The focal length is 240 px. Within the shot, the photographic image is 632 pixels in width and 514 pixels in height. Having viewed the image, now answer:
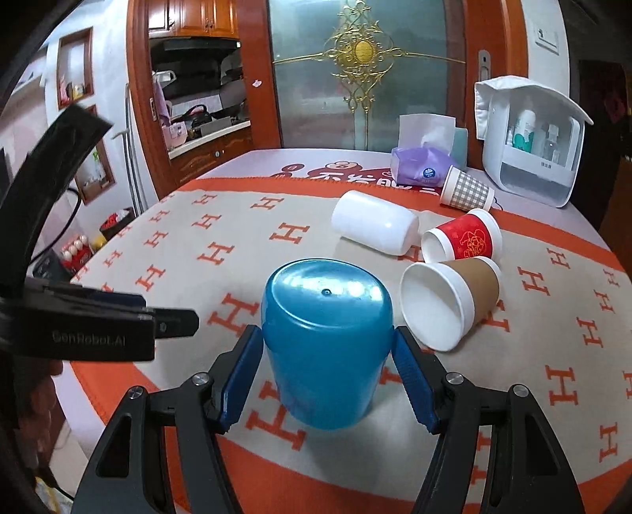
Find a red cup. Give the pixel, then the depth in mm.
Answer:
[462,241], 224 mm

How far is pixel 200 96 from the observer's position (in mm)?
1628

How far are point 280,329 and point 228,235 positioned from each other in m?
0.302

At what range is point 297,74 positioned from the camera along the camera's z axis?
24.08 inches

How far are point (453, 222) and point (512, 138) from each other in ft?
1.401

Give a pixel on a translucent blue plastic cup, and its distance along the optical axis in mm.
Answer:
[326,344], 94 mm

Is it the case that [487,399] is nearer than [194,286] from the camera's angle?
Yes

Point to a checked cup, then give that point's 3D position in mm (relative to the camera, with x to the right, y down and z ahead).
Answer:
(466, 194), at (234, -128, 341)

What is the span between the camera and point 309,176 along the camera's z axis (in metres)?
0.526

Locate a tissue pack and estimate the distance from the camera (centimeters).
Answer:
(423, 168), 43.8 centimeters

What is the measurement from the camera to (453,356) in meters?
0.186

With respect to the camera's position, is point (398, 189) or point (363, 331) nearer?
point (363, 331)

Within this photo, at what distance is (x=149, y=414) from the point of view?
0.053 m

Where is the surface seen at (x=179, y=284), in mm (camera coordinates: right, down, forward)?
(-196, 18, 280)

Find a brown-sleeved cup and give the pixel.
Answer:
(446, 305)

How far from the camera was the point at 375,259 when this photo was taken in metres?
0.292

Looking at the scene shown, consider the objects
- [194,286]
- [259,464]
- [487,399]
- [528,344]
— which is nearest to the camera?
[487,399]

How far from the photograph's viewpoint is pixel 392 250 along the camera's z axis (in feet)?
0.897

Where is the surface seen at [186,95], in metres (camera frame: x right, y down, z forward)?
(-1.241, -1.562, 1.450)

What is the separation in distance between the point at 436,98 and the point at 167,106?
1462 mm

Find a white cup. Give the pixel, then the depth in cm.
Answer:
(375, 227), 27.4 cm

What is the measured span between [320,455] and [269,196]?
1.433 ft

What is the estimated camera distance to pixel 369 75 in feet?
1.817
